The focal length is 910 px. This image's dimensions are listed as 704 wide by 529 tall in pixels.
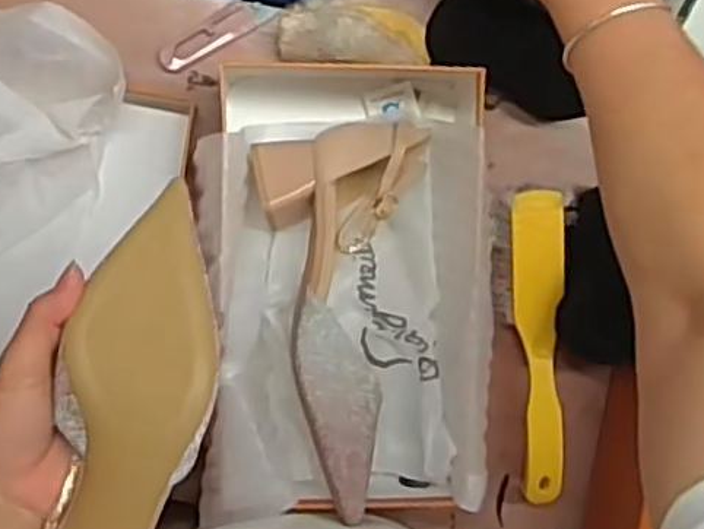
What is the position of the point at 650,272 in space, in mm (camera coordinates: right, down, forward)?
(134, 3, 411)

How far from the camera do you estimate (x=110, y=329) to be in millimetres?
431

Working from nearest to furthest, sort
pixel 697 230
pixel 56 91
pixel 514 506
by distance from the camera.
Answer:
pixel 697 230 < pixel 56 91 < pixel 514 506

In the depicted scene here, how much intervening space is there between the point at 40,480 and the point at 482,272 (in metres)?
0.288

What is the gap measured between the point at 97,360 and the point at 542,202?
0.337 metres

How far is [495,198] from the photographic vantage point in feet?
2.159

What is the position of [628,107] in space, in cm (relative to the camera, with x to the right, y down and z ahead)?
(13.4, -7.7, 44.3)

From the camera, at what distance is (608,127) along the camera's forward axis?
0.449m

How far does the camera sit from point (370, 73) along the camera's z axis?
0.645 metres

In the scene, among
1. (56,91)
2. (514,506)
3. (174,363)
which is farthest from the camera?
(514,506)

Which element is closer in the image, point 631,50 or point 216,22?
point 631,50

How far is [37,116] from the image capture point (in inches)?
23.14

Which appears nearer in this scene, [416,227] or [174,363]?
[174,363]

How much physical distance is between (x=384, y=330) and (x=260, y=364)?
90mm

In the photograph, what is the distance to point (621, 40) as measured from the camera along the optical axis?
17.96 inches

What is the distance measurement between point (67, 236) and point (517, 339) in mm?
330

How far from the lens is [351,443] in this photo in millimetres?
564

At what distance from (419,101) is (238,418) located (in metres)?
0.255

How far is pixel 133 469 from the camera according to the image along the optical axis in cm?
43.9

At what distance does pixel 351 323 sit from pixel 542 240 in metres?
0.146

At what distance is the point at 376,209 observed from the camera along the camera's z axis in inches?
23.59

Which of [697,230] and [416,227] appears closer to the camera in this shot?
[697,230]

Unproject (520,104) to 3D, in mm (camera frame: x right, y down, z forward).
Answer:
(123, -117, 663)
